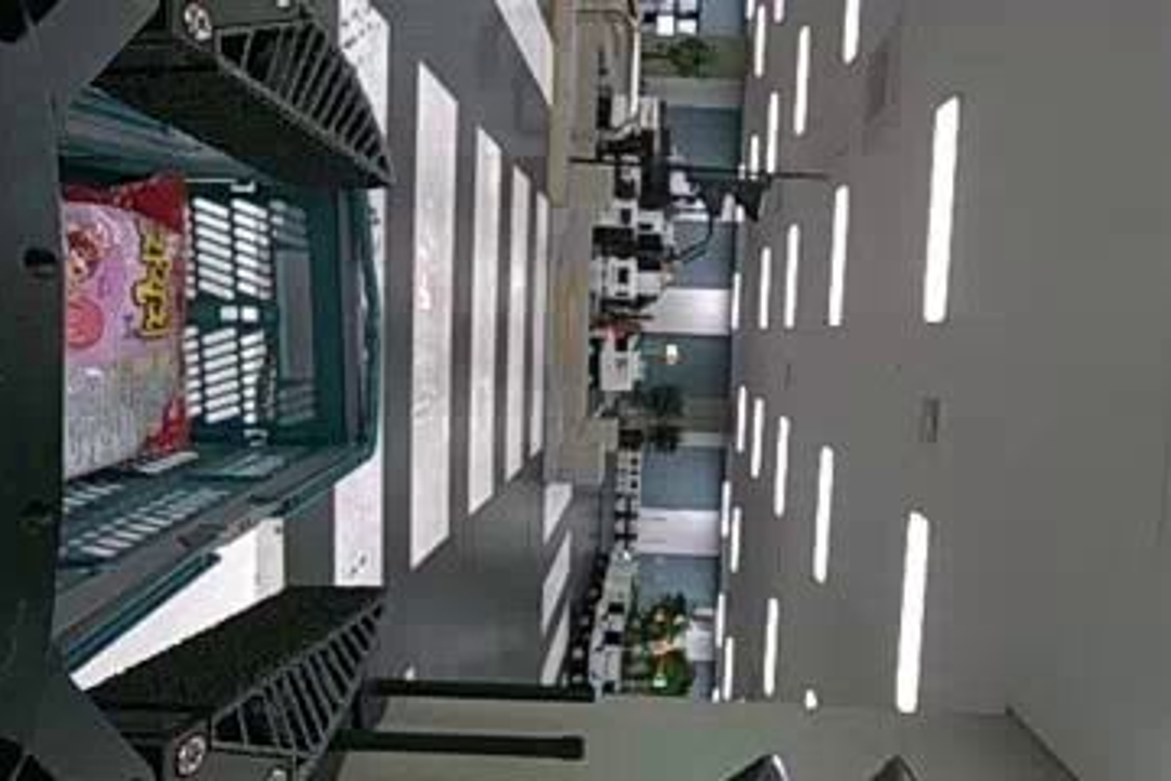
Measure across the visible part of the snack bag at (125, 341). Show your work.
Real size: about 16.1 cm
Endpoints: (124, 187), (127, 457)
Size in the image = sqrt((127 - 124)^2 + (457 - 187)^2) = 270 px
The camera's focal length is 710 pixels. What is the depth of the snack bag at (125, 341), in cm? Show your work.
Depth = focal length * real size / size in the image = 710 * 16.1 / 270 = 42.3 cm
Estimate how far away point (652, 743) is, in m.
2.749
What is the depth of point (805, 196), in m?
8.124
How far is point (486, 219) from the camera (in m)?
4.229
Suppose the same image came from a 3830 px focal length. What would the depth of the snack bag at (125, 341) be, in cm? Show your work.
Depth = focal length * real size / size in the image = 3830 * 16.1 / 270 = 228.4 cm
